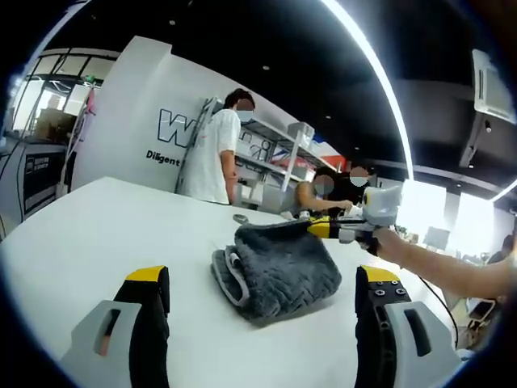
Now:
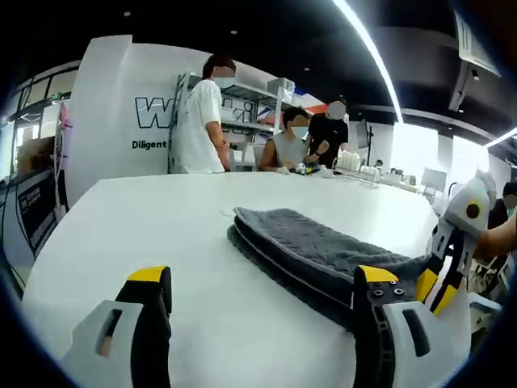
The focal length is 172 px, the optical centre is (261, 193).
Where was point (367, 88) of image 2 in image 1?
[383, 142]
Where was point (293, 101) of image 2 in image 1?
[310, 148]
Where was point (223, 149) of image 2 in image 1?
[231, 181]
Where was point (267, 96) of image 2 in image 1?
[286, 138]
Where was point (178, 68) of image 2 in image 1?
[207, 92]
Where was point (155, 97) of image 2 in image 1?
[179, 114]
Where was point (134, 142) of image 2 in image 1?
[149, 152]
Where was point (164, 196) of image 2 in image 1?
[163, 211]
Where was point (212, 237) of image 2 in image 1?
[197, 263]
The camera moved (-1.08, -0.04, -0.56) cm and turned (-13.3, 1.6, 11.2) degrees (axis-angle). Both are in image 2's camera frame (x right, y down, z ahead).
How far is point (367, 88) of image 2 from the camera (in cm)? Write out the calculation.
Match in image 1: (383, 142)
Lens distortion: too large to triangulate
Depth ≈ 296.6 cm
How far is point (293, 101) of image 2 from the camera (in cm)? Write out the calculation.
Match in image 1: (310, 148)
Lens distortion: too large to triangulate
Depth ≈ 280.4 cm
